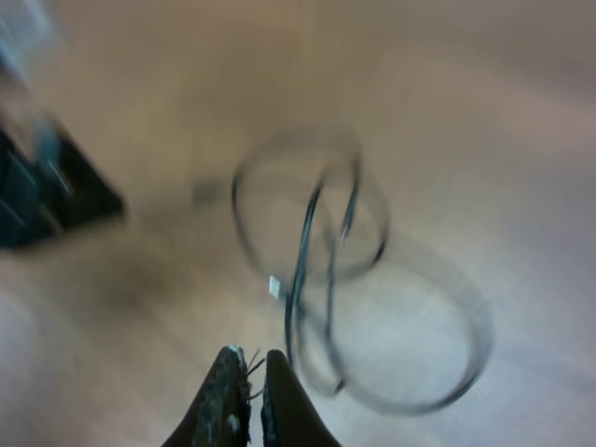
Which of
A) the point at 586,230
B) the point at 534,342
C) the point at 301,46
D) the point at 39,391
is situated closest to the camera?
the point at 534,342

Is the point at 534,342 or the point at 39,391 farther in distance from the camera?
the point at 39,391

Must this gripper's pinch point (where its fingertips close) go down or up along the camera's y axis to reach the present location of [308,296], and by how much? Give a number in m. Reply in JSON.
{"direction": "down", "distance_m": 0.036}

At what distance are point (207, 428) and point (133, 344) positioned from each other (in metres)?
0.393

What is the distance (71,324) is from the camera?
428 millimetres

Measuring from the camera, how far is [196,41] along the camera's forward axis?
0.542 meters

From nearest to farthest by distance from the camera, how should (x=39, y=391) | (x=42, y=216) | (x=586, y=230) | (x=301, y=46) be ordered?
(x=42, y=216)
(x=586, y=230)
(x=39, y=391)
(x=301, y=46)

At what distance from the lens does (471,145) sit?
0.415m

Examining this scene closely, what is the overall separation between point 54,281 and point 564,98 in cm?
58.2

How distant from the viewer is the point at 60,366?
0.413m

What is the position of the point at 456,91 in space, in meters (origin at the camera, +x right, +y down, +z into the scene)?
(0.166, -0.140, 0.439)

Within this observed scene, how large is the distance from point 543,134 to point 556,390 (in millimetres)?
230

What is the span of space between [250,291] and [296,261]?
5.5 centimetres

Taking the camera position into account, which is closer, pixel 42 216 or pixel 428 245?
pixel 42 216

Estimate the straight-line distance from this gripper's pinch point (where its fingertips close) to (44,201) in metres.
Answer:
0.158

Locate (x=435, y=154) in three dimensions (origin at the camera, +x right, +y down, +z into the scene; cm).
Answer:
(13.7, -7.0, 41.9)

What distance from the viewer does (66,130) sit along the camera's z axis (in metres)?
0.533

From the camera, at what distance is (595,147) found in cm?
39.3

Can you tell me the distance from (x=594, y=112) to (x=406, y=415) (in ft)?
1.087

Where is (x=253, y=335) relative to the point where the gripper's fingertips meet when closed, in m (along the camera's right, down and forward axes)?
(-0.035, 0.074, 0.293)

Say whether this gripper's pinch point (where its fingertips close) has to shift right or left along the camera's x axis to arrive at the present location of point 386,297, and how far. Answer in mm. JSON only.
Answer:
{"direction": "right", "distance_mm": 89}

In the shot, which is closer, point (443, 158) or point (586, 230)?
point (586, 230)

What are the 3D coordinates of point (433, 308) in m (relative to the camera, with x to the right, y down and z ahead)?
(0.119, 0.075, 0.368)

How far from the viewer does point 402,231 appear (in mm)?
397

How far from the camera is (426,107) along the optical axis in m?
0.440

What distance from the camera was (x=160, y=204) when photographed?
1.509ft

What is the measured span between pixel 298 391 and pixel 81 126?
22.54 inches
